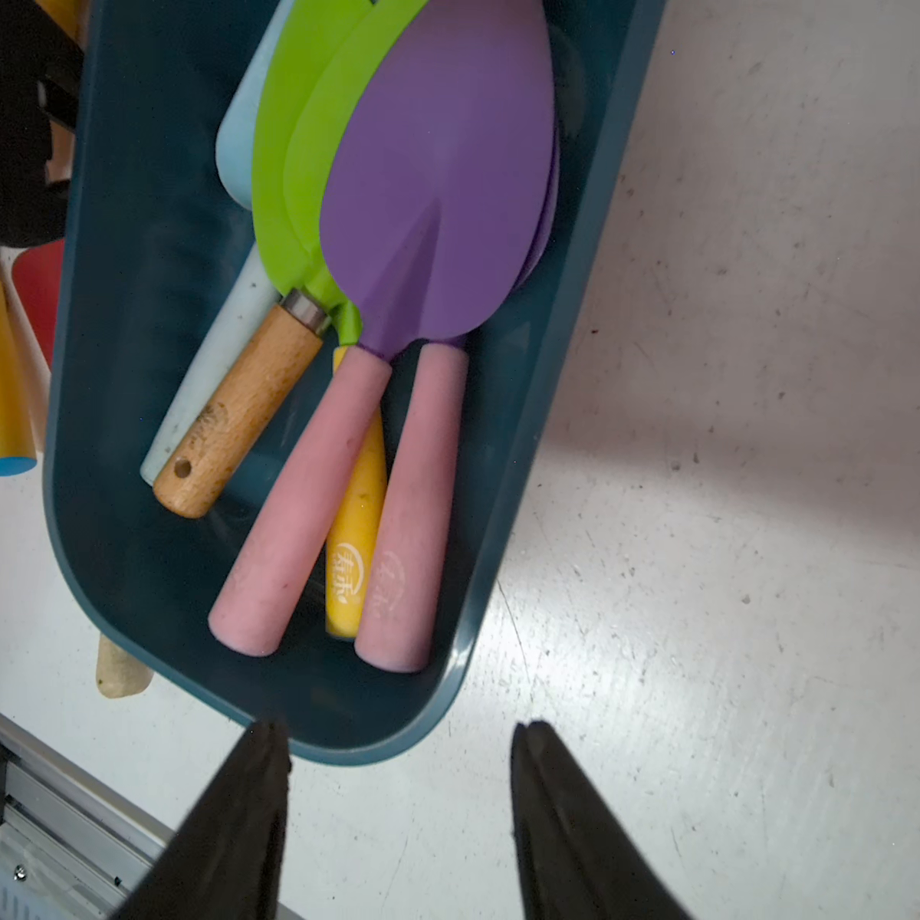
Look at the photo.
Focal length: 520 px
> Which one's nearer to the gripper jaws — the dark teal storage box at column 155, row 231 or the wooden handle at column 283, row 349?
the wooden handle
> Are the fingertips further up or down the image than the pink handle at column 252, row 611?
down
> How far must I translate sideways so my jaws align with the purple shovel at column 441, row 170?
right: 8 mm
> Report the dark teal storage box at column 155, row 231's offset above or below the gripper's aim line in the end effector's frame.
up: 72 mm
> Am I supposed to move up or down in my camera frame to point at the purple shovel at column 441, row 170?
up
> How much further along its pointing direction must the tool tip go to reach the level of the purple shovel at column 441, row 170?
approximately 115 mm
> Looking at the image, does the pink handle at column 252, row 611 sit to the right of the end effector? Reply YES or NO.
NO
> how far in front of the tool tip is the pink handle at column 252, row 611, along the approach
approximately 67 mm
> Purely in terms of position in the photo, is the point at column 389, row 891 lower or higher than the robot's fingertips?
lower
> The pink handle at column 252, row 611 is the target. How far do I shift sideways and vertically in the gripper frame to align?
left: 53 mm, then down: 29 mm
